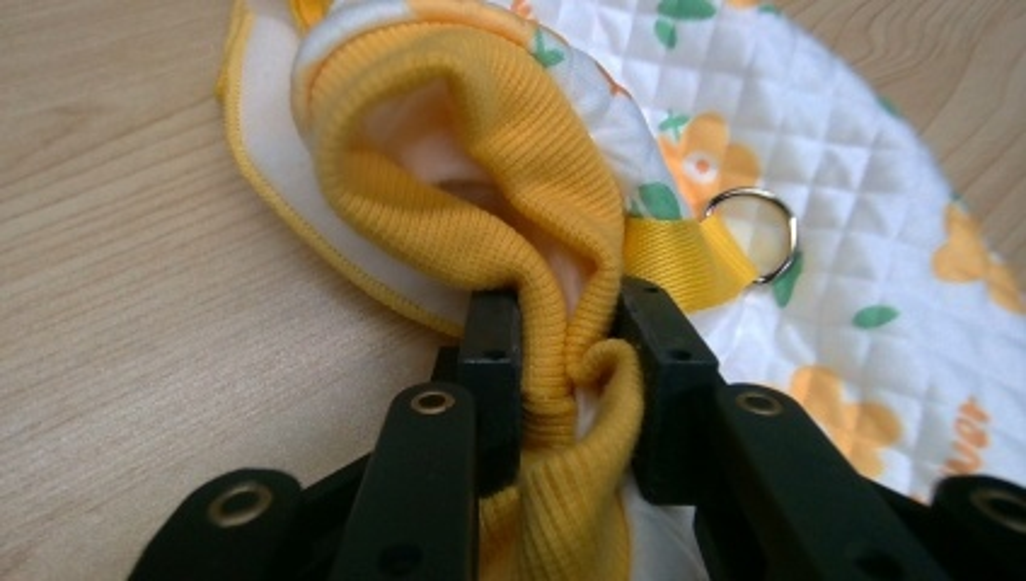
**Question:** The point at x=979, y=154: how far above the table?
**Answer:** Its height is 0.0 centimetres.

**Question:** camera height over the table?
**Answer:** The camera is at 11.4 centimetres.

